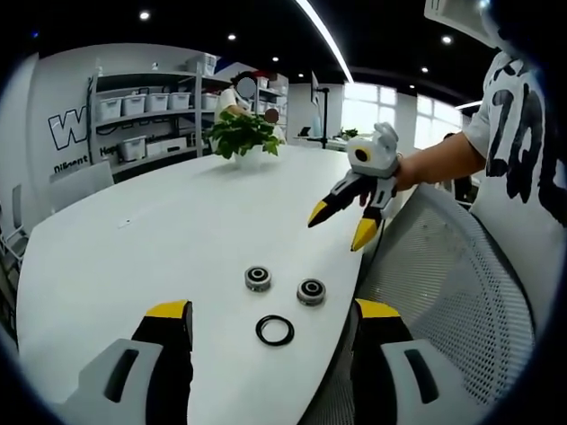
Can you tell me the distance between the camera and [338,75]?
4.347m

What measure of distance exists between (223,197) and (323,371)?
554mm

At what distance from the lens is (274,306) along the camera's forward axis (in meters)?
0.246

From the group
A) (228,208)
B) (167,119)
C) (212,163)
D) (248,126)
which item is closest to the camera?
(228,208)

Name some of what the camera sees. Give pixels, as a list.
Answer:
- ring (276,330)

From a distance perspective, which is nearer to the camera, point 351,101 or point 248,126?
point 248,126

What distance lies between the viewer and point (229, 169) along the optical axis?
0.948 metres

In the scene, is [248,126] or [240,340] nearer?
[240,340]

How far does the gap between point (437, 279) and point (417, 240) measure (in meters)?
0.092

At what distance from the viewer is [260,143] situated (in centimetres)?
89.1

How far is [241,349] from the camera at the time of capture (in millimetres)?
182

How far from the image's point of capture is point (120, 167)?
1475mm

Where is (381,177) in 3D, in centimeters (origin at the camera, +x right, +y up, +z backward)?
(15.5, 5.6, -26.9)

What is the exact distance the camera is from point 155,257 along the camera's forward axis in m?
0.313

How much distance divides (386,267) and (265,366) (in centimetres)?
24.7

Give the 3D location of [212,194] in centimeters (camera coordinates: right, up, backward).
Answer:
(-24.3, 6.2, -62.0)

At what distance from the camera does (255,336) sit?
0.658 feet

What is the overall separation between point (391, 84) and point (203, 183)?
5.715m
